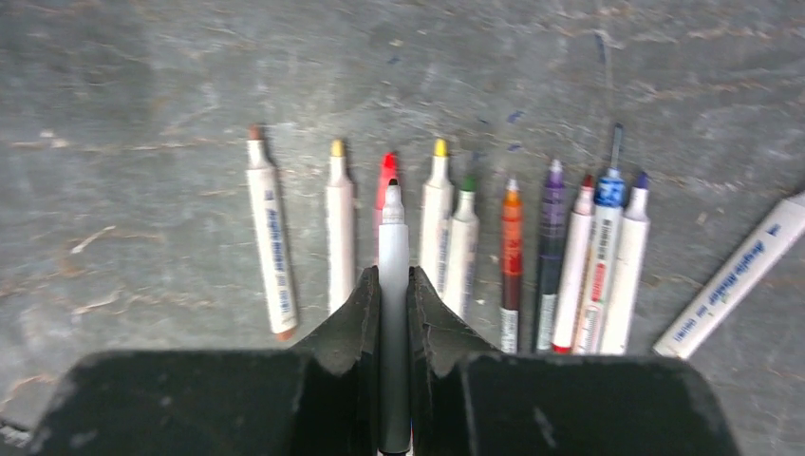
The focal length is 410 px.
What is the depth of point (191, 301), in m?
0.232
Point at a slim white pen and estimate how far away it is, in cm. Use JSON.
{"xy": [261, 173], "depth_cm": 19.8}
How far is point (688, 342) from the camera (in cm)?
19.2
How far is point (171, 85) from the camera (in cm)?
19.7
